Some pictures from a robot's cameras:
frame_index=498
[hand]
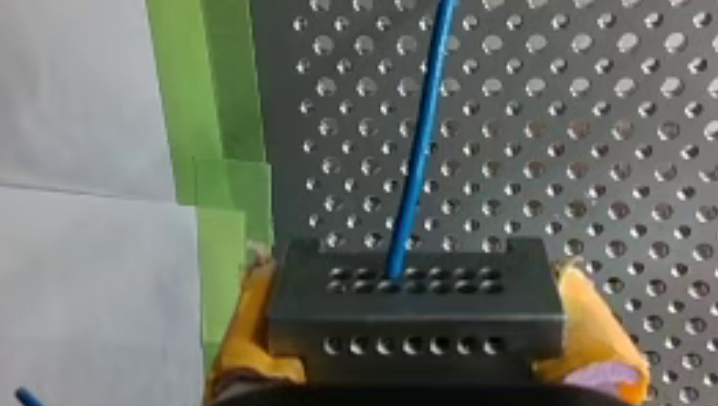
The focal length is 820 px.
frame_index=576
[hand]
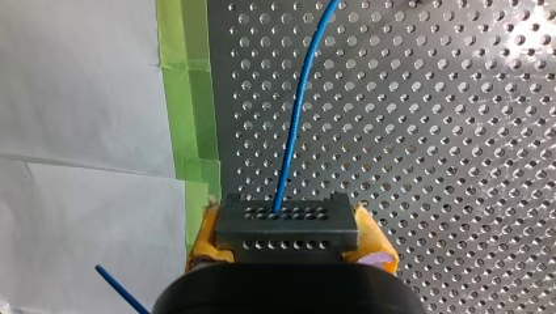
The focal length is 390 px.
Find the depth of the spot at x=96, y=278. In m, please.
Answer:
~0.515 m.
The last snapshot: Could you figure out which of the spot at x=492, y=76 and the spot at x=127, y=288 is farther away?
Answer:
The spot at x=127, y=288.
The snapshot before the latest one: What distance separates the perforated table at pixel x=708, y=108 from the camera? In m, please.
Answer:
~0.364 m.
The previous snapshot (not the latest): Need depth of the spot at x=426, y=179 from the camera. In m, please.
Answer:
~0.403 m.
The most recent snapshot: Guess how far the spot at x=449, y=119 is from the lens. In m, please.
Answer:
~0.372 m.
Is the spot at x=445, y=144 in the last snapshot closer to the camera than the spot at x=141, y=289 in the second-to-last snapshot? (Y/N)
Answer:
Y.
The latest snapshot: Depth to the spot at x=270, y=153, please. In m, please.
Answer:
~0.405 m.
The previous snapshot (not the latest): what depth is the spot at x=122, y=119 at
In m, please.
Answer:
~0.424 m.
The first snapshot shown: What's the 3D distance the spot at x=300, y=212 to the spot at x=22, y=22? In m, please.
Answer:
~0.165 m.
